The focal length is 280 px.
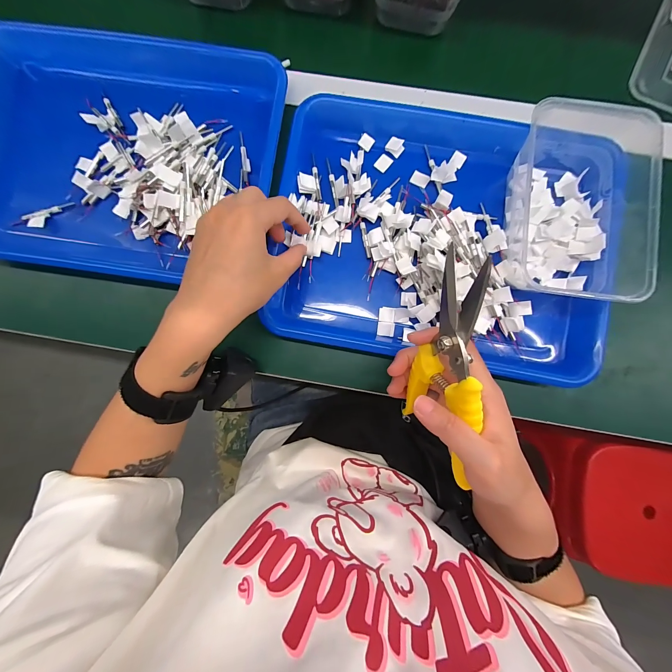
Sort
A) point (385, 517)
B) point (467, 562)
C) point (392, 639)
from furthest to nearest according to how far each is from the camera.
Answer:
point (385, 517) > point (467, 562) > point (392, 639)

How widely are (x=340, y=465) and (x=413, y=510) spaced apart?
4.34 inches

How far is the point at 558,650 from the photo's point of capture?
0.601 feet

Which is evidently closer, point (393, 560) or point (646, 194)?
point (393, 560)

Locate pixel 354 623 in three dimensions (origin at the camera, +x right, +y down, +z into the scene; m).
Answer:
(0.010, 0.160, 0.157)

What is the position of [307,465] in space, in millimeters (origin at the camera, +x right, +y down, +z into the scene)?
(-33, 152, 330)

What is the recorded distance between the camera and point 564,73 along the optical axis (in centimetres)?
35.8

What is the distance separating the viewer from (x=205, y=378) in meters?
0.254

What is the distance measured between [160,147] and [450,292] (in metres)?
0.321

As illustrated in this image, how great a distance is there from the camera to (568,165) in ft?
0.977

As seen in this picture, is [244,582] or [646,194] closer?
[244,582]

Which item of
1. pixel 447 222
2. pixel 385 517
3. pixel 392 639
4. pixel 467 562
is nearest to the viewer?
pixel 392 639

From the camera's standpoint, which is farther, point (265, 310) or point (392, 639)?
point (265, 310)

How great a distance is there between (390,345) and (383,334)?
0.013 metres

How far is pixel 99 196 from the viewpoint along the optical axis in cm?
30.5

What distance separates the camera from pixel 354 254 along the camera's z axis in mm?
300

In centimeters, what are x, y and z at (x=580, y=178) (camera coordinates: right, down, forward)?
(25.0, -16.1, 28.8)

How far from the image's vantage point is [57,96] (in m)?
0.347

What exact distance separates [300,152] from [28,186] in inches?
13.46

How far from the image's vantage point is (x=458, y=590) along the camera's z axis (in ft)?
0.608

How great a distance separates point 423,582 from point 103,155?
494mm

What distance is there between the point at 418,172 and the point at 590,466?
66.8 cm

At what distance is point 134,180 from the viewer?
0.291 m
